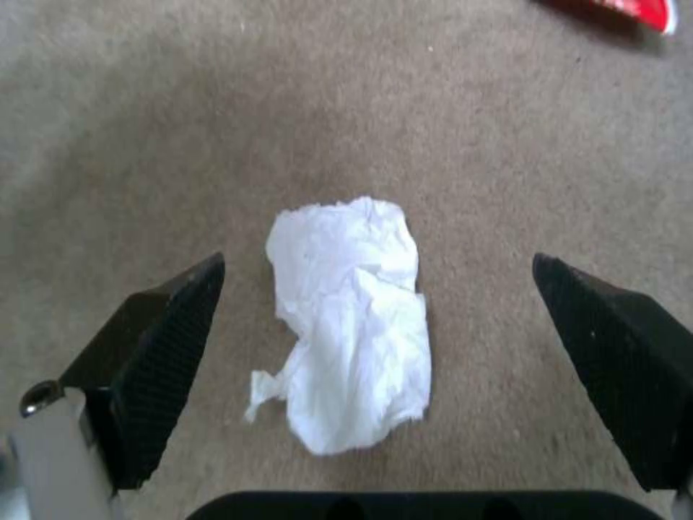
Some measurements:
1. The spot at pixel [234, 378]: less than 10 inches from camera?
A. Yes B. No
A.
2. What depth does the camera see the spot at pixel [485, 250] at?
A. 7.1 inches B. 14.7 inches C. 1.7 inches D. 3.4 inches
A.
3. How far apart are the spot at pixel [256, 206] and the spot at pixel [234, 378] in real space, point to point?
A. 2.9 inches B. 5.7 inches
A.
4. Depth to the spot at pixel [256, 206], please.
A. 11.6 inches B. 7.8 inches
B.
5. How far into the scene is the spot at pixel [519, 351], counting from the camera?
A. 9.0 inches B. 6.3 inches C. 12.9 inches
B.
